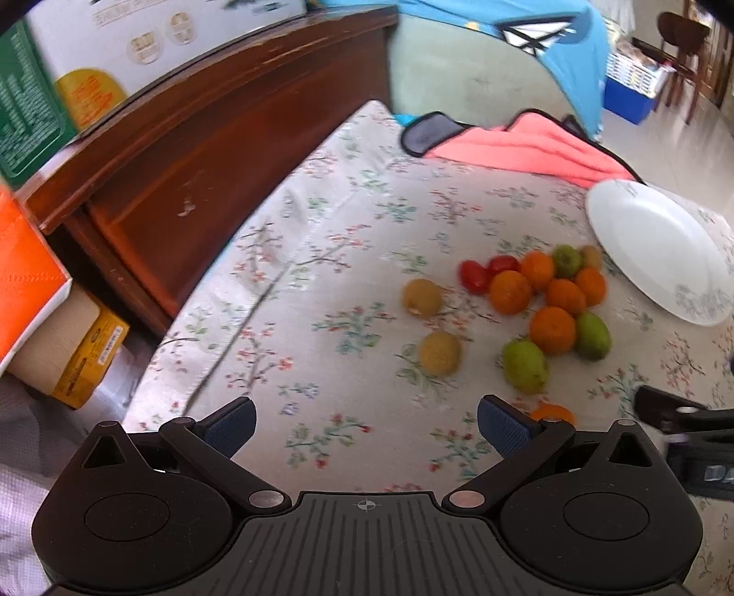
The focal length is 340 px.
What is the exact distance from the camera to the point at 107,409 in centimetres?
31.8

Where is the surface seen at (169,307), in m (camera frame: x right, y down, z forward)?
(-0.168, -0.007, 0.256)

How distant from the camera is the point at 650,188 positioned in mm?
294

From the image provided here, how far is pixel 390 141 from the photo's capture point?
390 mm

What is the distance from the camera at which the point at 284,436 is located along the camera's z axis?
0.677 feet

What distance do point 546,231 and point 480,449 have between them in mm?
211

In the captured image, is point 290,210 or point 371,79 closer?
point 290,210

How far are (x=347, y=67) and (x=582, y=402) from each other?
412 millimetres

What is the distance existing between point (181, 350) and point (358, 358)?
134 mm

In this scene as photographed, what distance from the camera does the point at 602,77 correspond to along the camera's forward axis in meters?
0.288

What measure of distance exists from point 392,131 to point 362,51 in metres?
0.119

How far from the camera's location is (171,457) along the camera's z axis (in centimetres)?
7.9

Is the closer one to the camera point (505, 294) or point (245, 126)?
point (505, 294)

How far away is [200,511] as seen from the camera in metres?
0.052

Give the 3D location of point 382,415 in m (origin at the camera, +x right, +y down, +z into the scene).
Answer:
(0.009, 0.062, 0.208)

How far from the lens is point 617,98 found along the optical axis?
108.9 cm

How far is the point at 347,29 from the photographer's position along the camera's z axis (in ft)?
0.892

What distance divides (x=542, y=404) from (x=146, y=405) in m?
0.279

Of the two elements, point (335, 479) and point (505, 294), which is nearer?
point (335, 479)

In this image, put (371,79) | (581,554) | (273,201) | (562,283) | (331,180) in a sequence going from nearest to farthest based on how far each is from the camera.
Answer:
(581,554)
(562,283)
(273,201)
(331,180)
(371,79)

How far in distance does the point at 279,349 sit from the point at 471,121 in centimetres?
42.8

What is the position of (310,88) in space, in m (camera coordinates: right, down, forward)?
(-0.059, -0.234, 0.293)

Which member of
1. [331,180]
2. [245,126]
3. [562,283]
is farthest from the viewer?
[331,180]
